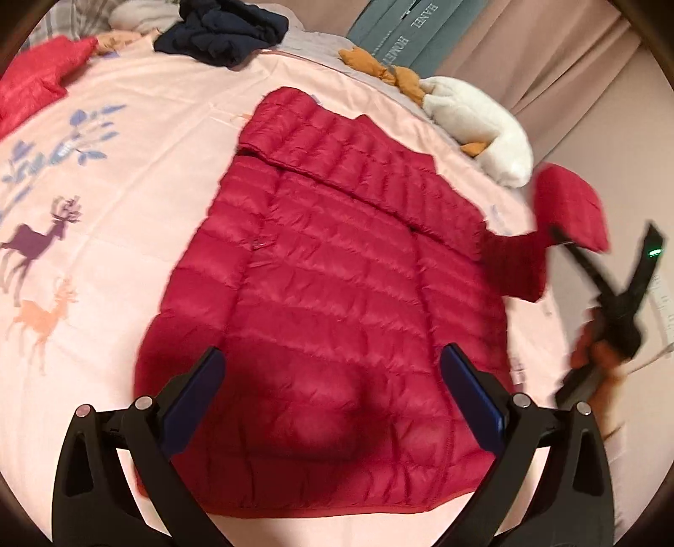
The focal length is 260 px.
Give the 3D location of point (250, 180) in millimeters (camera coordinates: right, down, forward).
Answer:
(-80, -88, 225)

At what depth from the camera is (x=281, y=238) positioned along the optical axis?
207 millimetres

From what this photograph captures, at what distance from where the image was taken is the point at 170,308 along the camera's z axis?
0.455 feet

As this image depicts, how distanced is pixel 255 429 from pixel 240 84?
0.54 metres

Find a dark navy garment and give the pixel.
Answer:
(223, 33)

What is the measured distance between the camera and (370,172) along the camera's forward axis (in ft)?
1.01

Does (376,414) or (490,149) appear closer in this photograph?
(376,414)

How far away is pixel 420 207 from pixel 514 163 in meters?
0.61

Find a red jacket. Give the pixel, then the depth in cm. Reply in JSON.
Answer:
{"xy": [319, 269], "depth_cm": 20.7}

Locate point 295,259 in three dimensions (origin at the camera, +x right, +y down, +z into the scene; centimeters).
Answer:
(-3.0, -1.2, 20.2)

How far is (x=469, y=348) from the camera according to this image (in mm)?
242

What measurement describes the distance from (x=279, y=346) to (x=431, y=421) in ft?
0.40

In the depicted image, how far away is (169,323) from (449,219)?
36.2 centimetres

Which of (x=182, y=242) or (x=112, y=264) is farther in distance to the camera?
(x=182, y=242)

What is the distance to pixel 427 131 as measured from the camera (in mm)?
555

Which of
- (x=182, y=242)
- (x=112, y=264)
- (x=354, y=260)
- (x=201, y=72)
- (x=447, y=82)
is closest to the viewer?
(x=112, y=264)

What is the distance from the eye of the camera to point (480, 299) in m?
0.31

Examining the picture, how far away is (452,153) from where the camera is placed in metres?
0.59

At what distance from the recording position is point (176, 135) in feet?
0.79

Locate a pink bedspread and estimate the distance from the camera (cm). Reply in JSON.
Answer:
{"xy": [139, 189], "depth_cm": 18.3}
